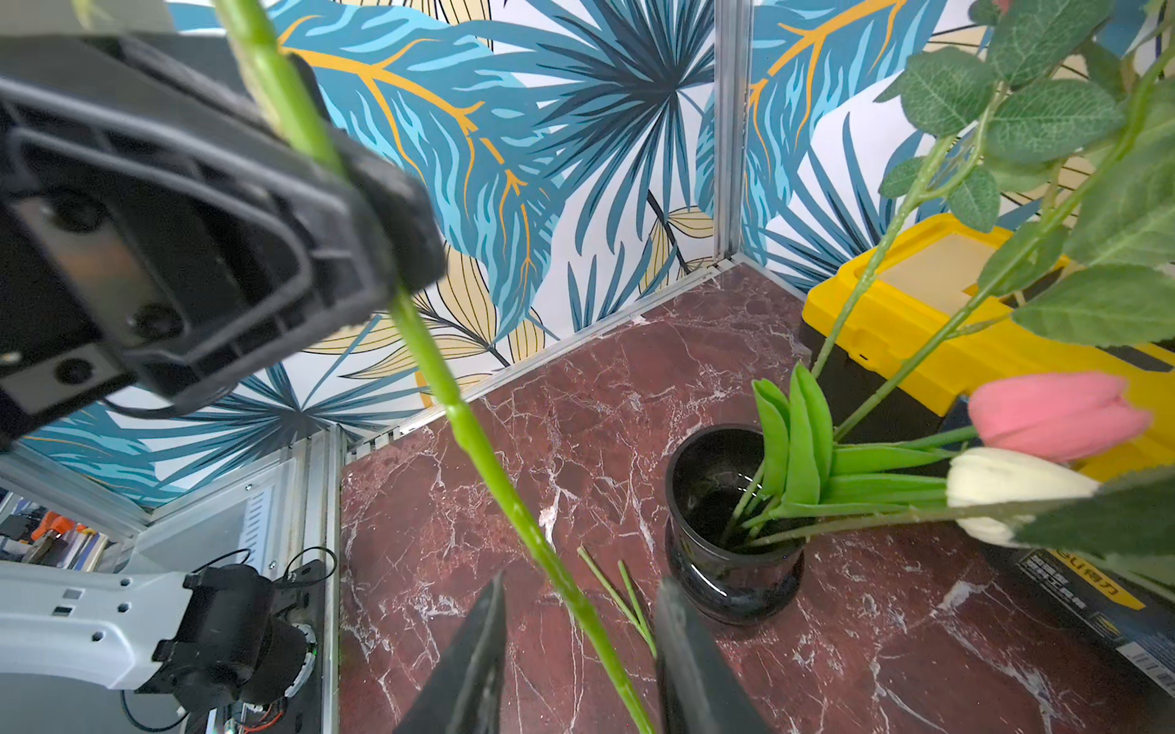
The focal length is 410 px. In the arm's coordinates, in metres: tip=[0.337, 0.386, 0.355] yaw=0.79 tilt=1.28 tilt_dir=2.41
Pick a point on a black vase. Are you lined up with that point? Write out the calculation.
Black vase: pixel (740, 587)
Going straight down, the gripper lands: below the picture
Offset right in the picture ≈ 0.073 m
Offset up in the picture ≈ 0.071 m
Picture right, in the arm's axes = (cos(yaw), sin(yaw)) = (cos(0.79), sin(0.79)) = (0.704, 0.710)
Picture up, in the arm's axes = (-sin(yaw), cos(yaw)) = (-0.710, 0.704)
Move = offset right · picture right + offset up · picture up = 0.073 · (0.704, 0.710) + 0.071 · (-0.710, 0.704) = (0.001, 0.102) m
Goal = tip + move = (0.337, 0.386) + (0.001, 0.102) = (0.338, 0.488) m
Length of the move = √(0.001² + 0.102²) = 0.102 m
Lined up (within 0.02 m)? 0.102 ≥ 0.02, so no
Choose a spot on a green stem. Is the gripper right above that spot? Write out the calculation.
Green stem: pixel (1001, 511)
Going straight down, the gripper lands: below the picture
Offset right in the picture ≈ 0.136 m
Offset up in the picture ≈ 0.035 m
Picture right, in the arm's axes = (cos(yaw), sin(yaw)) = (cos(0.79), sin(0.79)) = (0.704, 0.710)
Picture up, in the arm's axes = (-sin(yaw), cos(yaw)) = (-0.710, 0.704)
Move = offset right · picture right + offset up · picture up = 0.136 · (0.704, 0.710) + 0.035 · (-0.710, 0.704) = (0.071, 0.121) m
Goal = tip + move = (0.337, 0.386) + (0.071, 0.121) = (0.408, 0.507) m
Length of the move = √(0.071² + 0.121²) = 0.140 m
Lined up (within 0.02 m)? 0.140 ≥ 0.02, so no
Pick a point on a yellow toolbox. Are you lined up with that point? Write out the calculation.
Yellow toolbox: pixel (924, 286)
Going straight down, the gripper lands: below the picture
Offset right in the picture ≈ 0.269 m
Offset up in the picture ≈ 0.260 m
Picture right, in the arm's axes = (cos(yaw), sin(yaw)) = (cos(0.79), sin(0.79)) = (0.704, 0.710)
Picture up, in the arm's axes = (-sin(yaw), cos(yaw)) = (-0.710, 0.704)
Move = offset right · picture right + offset up · picture up = 0.269 · (0.704, 0.710) + 0.260 · (-0.710, 0.704) = (0.005, 0.374) m
Goal = tip + move = (0.337, 0.386) + (0.005, 0.374) = (0.342, 0.760) m
Length of the move = √(0.005² + 0.374²) = 0.374 m
Lined up (within 0.02 m)? 0.374 ≥ 0.02, so no
